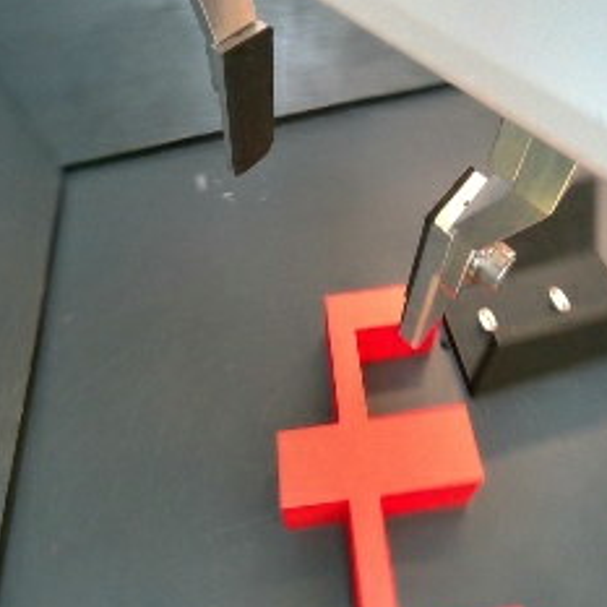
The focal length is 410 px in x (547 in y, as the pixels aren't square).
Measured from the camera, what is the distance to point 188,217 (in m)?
0.330

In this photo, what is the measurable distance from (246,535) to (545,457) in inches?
6.76

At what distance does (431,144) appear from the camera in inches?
14.06

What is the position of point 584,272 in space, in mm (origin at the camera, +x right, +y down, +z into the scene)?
(192, -16, 278)

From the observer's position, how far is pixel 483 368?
22.7cm

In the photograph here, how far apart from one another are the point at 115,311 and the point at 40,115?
16.8cm

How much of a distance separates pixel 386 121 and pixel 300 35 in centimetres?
9.7

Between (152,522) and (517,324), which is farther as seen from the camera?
(517,324)

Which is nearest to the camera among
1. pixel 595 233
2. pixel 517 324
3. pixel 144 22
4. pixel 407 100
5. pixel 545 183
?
pixel 545 183

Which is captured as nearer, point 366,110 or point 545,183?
point 545,183

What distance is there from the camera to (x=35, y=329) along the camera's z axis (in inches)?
10.85

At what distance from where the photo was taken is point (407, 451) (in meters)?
0.205

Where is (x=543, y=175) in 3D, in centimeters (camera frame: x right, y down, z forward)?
(5.3, -2.1, 9.0)

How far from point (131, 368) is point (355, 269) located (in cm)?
16.3

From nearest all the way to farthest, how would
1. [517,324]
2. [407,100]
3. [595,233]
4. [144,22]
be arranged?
[517,324] < [595,233] < [144,22] < [407,100]

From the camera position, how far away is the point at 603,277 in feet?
0.902

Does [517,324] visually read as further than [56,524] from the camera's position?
Yes

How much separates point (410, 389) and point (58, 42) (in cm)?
35.5

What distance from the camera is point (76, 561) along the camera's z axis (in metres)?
0.216

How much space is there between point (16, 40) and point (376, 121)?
1.025 ft

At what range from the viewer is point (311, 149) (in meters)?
0.360

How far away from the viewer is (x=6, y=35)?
33.7cm

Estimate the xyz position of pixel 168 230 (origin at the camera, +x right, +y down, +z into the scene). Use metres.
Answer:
(-0.108, -0.044, 0.324)
